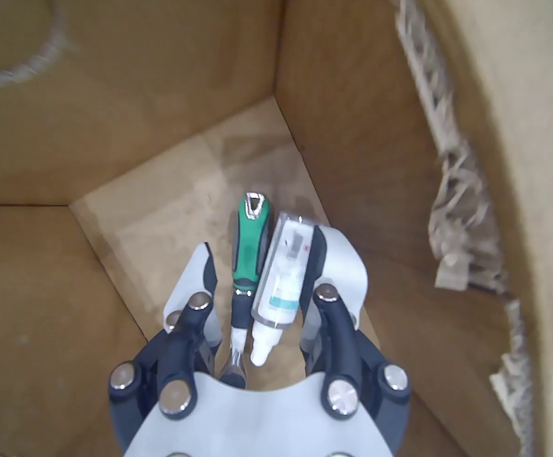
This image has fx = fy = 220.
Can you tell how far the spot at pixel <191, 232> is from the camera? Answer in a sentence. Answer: Relative to the camera, the spot at pixel <191, 232> sits at a depth of 215mm.
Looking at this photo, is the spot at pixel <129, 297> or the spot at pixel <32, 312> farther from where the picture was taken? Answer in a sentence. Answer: Of the spot at pixel <129, 297> and the spot at pixel <32, 312>, the one sitting further away is the spot at pixel <129, 297>.
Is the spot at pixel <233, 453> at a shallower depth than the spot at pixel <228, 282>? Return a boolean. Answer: true
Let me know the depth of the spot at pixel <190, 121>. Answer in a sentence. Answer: From where the picture was taken, the spot at pixel <190, 121> is about 173mm away.
